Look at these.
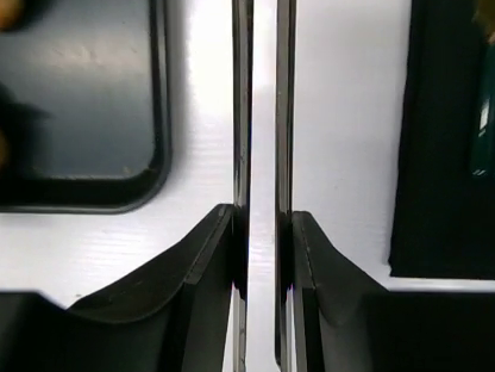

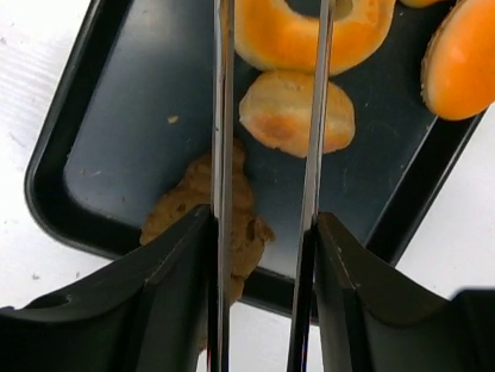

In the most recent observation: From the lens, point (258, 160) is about 11.9 inches away.
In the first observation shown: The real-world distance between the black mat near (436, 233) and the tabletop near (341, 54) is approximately 5.0 inches.
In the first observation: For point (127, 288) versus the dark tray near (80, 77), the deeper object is the dark tray near (80, 77).
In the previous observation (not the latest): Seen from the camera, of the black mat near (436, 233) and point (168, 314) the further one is the black mat near (436, 233).
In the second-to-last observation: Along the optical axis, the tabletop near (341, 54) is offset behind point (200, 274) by 7.0 inches.
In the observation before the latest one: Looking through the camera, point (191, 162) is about 11.6 inches away.
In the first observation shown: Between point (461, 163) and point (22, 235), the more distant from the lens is point (22, 235).
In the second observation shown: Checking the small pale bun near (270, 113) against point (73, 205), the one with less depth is the small pale bun near (270, 113).
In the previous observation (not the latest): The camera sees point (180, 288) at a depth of 3.3 inches.
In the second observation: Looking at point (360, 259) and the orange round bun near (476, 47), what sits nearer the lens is point (360, 259).
